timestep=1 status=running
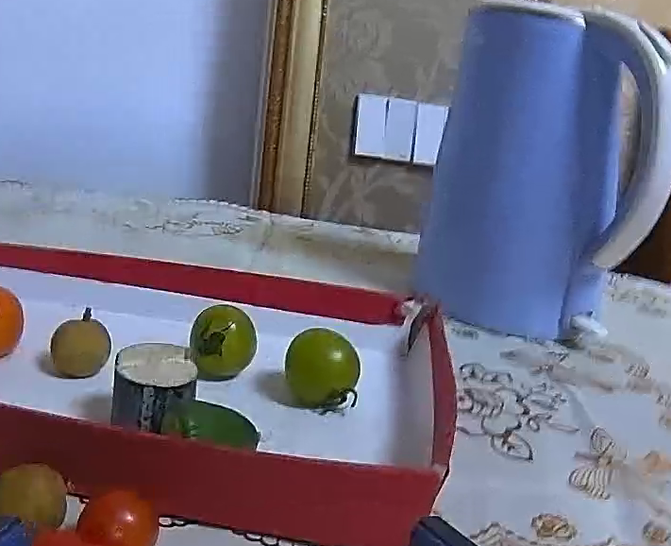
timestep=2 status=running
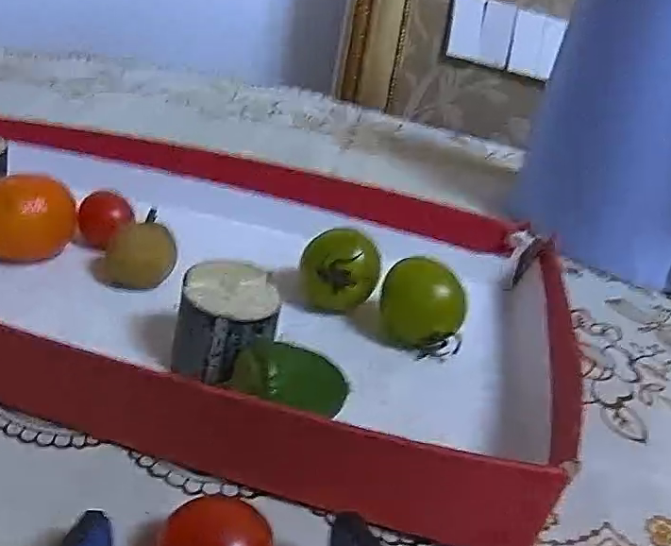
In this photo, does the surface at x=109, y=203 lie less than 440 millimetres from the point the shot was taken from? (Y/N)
Y
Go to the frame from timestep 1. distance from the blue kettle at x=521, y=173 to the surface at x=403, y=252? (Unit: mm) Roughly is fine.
roughly 220 millimetres
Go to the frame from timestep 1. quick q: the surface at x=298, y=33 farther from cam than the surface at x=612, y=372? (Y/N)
Y
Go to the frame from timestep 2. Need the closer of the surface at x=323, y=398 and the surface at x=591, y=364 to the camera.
the surface at x=323, y=398
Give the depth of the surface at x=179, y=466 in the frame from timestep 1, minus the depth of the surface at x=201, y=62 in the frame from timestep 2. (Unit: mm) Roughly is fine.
-783 millimetres
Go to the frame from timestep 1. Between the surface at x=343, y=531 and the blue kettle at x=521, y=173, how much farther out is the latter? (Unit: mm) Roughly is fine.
roughly 243 millimetres
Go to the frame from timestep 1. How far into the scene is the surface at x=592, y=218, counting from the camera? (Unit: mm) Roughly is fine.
roughly 463 millimetres
